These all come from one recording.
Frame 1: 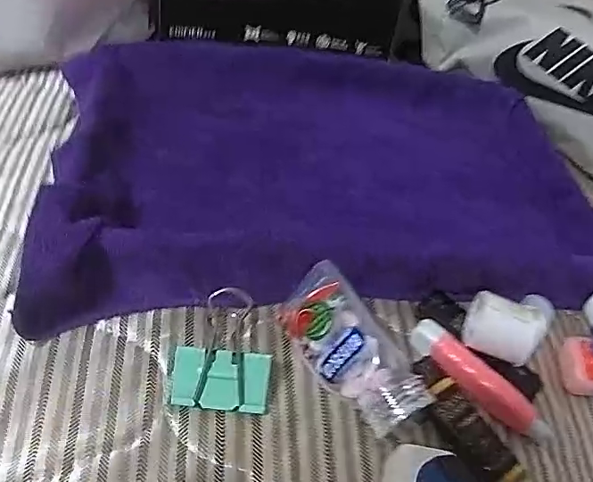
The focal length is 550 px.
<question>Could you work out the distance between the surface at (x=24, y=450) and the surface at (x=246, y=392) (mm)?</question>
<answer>99 millimeters</answer>
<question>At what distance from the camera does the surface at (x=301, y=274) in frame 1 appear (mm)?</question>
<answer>263 millimeters</answer>
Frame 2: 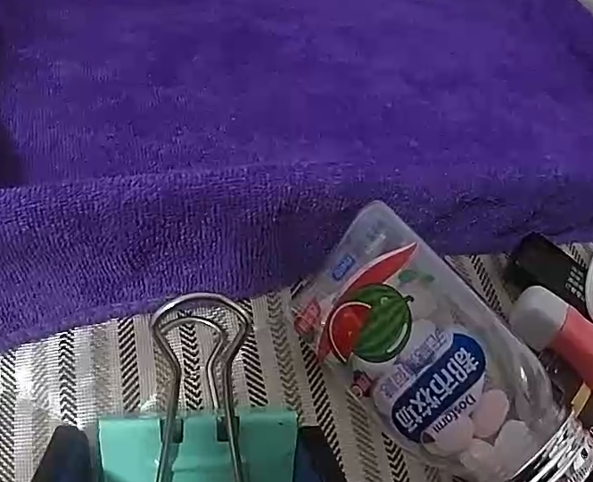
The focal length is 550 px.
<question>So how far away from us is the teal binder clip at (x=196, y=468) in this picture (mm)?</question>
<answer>106 millimeters</answer>
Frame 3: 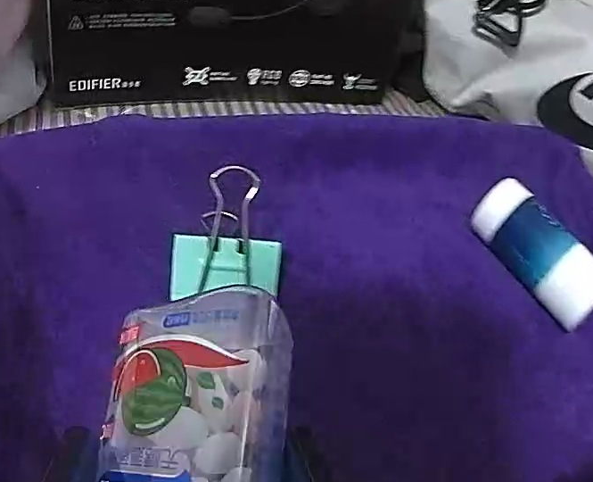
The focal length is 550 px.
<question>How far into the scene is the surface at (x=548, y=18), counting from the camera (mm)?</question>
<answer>304 millimeters</answer>
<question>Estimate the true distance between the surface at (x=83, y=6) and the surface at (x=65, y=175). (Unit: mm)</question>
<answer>99 millimeters</answer>
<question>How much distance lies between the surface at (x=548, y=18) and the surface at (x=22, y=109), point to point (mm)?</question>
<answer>320 millimeters</answer>
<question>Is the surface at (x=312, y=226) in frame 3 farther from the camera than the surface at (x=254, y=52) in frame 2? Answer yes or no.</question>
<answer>Yes</answer>
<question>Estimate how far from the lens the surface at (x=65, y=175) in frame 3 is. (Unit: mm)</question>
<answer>213 millimeters</answer>
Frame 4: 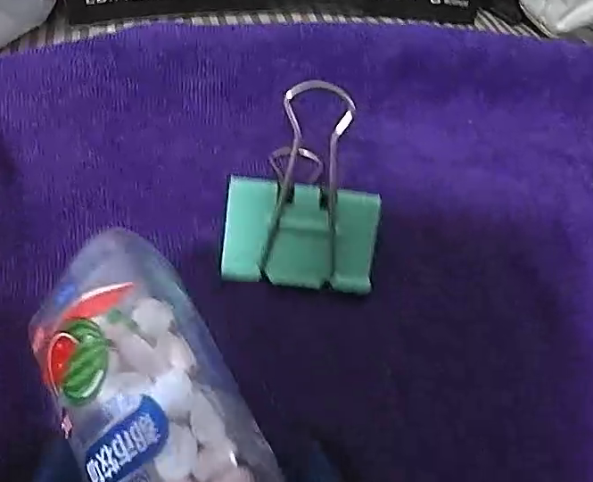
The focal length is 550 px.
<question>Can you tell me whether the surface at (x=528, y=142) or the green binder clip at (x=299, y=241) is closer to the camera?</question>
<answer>The green binder clip at (x=299, y=241)</answer>
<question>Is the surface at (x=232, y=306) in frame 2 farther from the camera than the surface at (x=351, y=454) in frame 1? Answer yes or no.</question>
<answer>No</answer>
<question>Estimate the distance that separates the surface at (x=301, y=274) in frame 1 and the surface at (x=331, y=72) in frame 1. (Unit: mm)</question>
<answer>209 millimeters</answer>
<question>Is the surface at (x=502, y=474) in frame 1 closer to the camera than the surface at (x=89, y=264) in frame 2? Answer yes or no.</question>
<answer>No</answer>
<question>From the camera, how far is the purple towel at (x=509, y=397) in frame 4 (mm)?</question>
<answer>143 millimeters</answer>
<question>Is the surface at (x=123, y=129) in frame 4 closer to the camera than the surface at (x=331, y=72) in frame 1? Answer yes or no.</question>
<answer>Yes</answer>
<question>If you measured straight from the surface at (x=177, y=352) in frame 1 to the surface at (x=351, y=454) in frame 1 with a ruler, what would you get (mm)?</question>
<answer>89 millimeters</answer>
